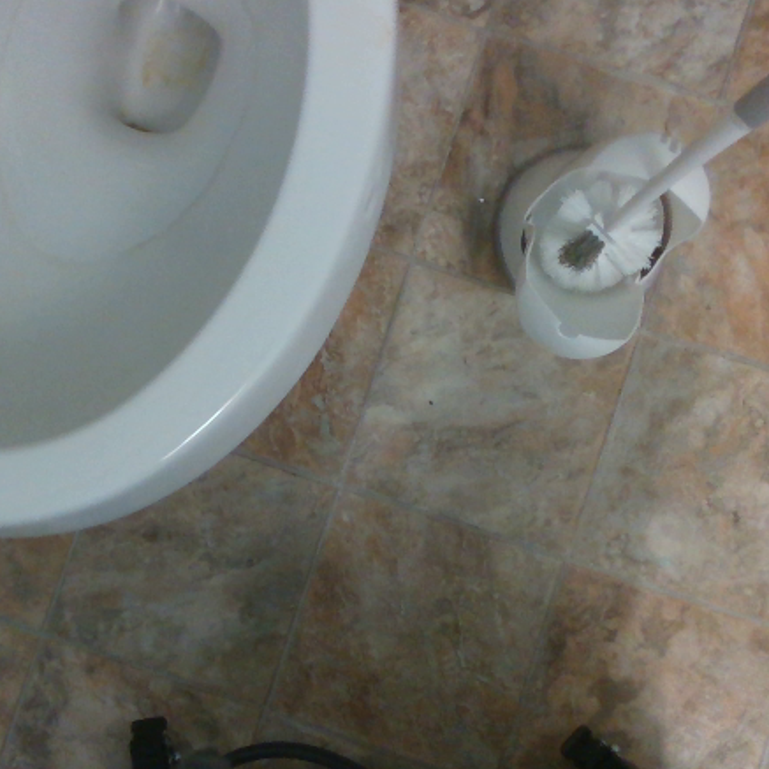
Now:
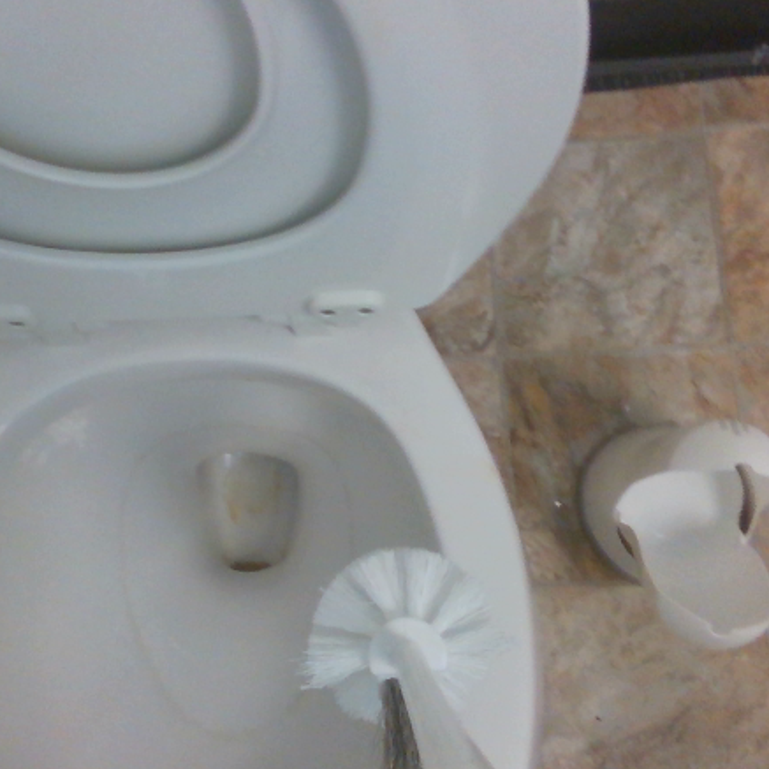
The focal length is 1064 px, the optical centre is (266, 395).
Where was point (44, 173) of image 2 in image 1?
out of view
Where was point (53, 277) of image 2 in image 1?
out of view
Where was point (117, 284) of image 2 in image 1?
out of view
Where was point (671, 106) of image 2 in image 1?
out of view
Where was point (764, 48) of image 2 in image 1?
out of view
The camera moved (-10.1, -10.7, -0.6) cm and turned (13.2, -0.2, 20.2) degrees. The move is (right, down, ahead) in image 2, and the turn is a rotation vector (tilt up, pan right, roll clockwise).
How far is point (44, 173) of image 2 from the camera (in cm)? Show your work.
Match in image 1: out of view, so can't triangulate
Depth by eye: about 45.1 cm
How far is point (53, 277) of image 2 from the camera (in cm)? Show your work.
Match in image 1: out of view, so can't triangulate
Depth by eye: about 52.2 cm
